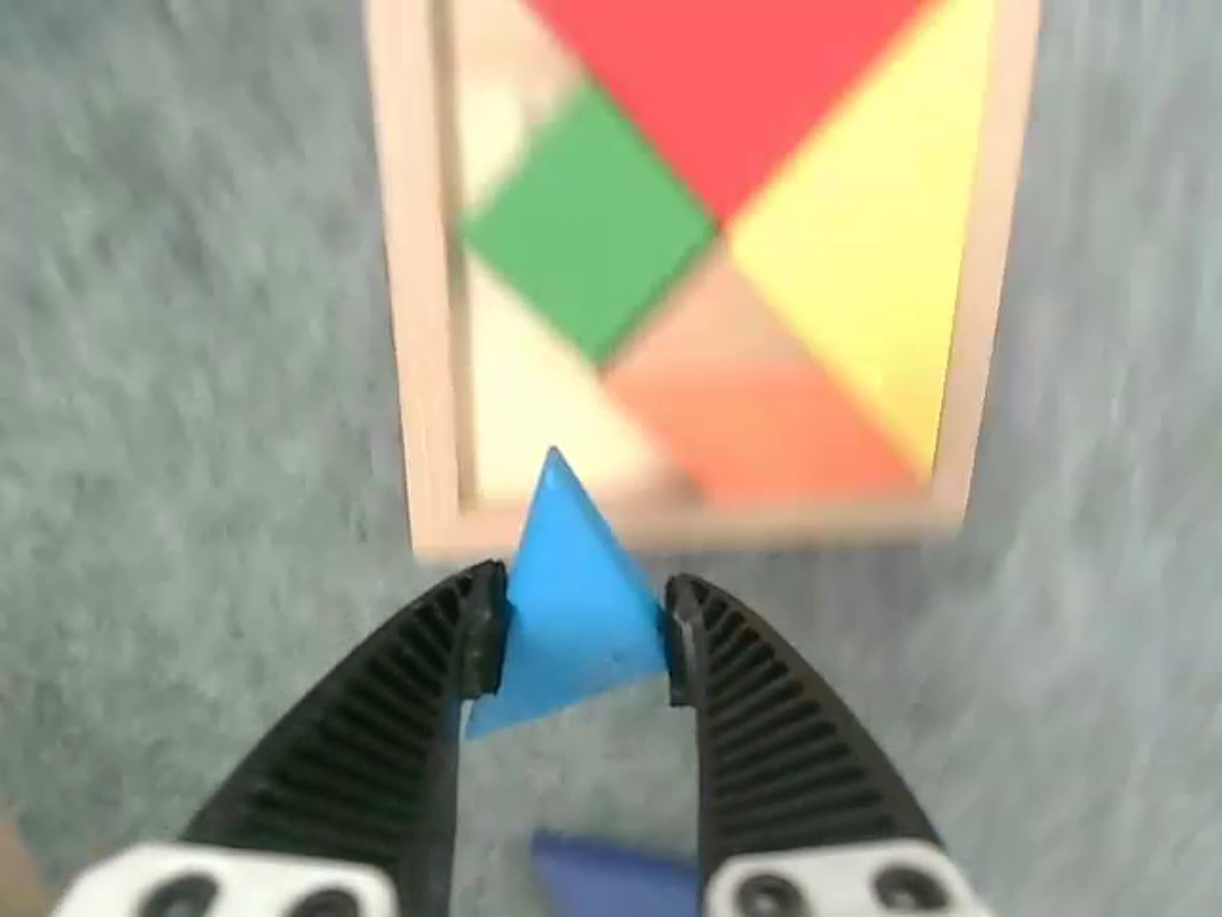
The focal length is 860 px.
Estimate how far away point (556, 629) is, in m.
0.121
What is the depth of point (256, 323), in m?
0.163
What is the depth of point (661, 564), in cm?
19.7
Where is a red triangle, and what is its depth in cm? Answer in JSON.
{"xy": [743, 77], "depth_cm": 15.6}
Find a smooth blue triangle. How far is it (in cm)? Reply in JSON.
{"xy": [560, 564], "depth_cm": 12.0}
